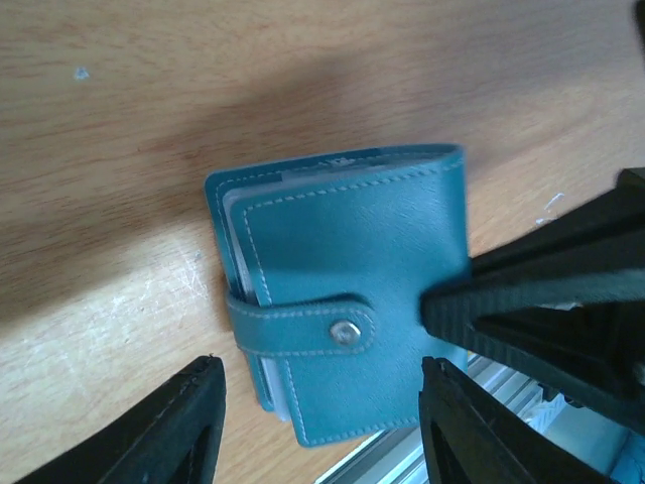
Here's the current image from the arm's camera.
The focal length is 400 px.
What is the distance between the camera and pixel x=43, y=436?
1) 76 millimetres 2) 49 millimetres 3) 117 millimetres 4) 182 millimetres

3

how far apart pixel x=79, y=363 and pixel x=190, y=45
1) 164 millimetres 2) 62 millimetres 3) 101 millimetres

3

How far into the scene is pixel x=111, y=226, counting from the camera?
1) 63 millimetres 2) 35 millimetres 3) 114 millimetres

3

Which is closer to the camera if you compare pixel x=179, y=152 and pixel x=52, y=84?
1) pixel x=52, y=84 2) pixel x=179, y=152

1

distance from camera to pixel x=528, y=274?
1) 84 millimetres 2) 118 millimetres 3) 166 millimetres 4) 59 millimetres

2

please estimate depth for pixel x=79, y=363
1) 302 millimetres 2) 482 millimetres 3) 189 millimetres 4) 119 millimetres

4

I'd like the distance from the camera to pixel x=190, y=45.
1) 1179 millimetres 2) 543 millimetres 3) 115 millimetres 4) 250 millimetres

3

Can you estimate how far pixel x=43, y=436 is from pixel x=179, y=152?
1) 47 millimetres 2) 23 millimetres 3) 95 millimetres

3

